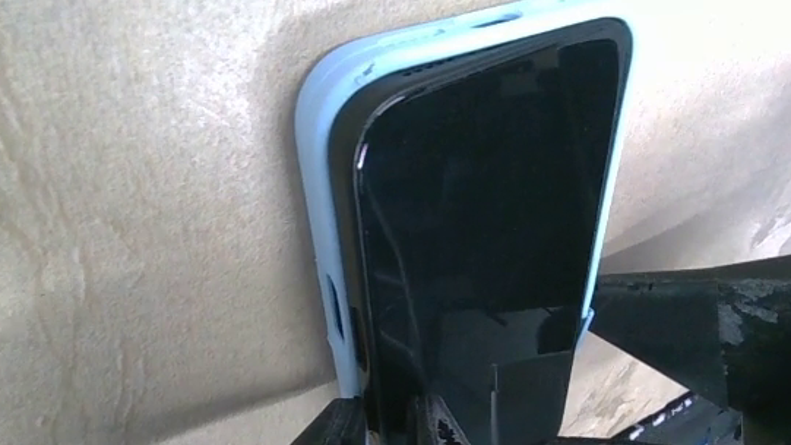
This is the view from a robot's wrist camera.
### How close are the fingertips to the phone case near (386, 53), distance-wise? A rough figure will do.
approximately 3in

